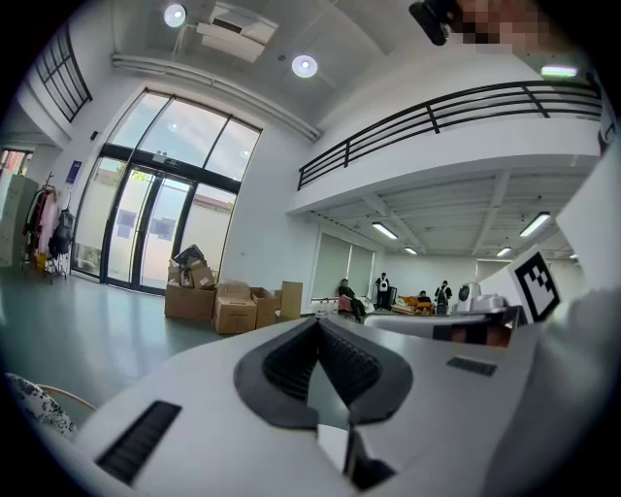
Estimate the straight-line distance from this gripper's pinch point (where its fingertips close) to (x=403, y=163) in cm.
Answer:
194.8

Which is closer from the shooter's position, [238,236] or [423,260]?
[238,236]

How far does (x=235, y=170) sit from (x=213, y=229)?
4.817 feet

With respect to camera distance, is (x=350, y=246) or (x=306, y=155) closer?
(x=306, y=155)

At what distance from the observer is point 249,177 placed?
9.648 ft

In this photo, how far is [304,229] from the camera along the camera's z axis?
151.91 inches

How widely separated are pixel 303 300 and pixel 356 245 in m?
2.962

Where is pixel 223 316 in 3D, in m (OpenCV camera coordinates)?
(-1.232, 0.962, 1.730)

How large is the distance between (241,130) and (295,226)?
2.932 m

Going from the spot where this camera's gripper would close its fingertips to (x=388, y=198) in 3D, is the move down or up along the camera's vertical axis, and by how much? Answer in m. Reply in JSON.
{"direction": "up", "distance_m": 0.929}

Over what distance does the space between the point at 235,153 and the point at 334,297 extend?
5046mm

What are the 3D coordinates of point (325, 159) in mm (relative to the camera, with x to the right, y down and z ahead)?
(274, -1904, 2886)

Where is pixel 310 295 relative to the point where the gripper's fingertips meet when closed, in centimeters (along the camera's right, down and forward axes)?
(-6.0, 128.7, 384.2)

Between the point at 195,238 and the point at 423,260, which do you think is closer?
the point at 195,238

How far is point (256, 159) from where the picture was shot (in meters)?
3.007

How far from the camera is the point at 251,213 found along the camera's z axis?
3.010 meters

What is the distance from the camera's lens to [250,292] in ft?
7.991

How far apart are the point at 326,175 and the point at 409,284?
216.60 inches

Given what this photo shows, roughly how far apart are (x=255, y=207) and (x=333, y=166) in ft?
6.123

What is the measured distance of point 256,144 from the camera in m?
3.078

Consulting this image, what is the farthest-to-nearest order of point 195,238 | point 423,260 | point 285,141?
point 423,260 > point 285,141 > point 195,238

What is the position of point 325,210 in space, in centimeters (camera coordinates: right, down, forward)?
(31.9, -94.2, 361.0)

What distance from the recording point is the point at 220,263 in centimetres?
275.8

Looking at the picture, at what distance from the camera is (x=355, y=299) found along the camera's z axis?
4.444 m

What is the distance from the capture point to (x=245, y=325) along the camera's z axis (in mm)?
1924

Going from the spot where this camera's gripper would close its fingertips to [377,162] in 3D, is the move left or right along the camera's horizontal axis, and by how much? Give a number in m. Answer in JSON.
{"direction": "right", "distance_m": 0.849}

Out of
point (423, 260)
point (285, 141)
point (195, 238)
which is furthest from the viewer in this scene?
point (423, 260)
